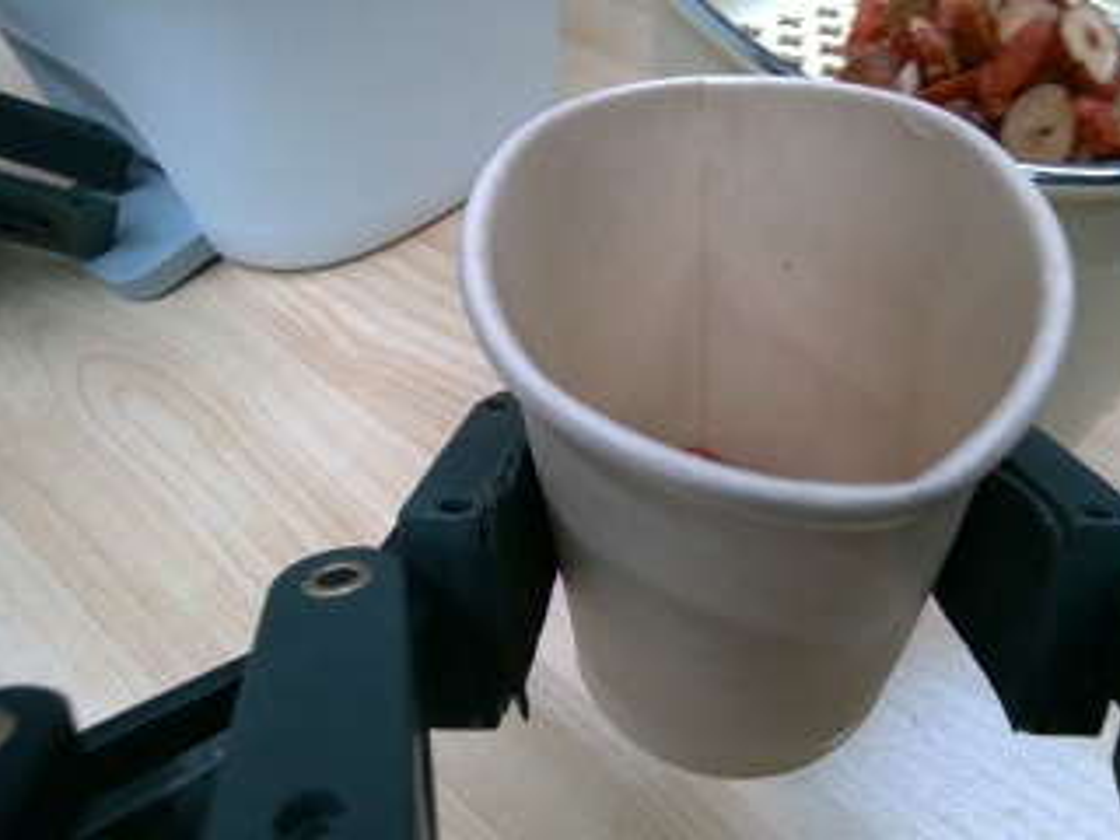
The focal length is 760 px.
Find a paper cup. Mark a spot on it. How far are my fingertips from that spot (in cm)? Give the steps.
Where the fingertips would meet: pixel (737, 464), depth ≈ 11.2 cm
Paper cup: pixel (761, 435), depth ≈ 13.9 cm
Ahead = object depth - fingertip depth = 13.9 - 11.2 = 2.7 cm
Right of the fingertips ≈ 0.6 cm
Down from the fingertips ≈ -0.4 cm
Straight-line distance = sqrt(ahead^2 + right^2 + down^2) = sqrt(2.7^2 + 0.6^2 + (-0.4)^2) = 2.8 cm
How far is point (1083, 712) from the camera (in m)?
0.077
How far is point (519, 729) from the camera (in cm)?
18.6
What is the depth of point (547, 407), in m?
0.061
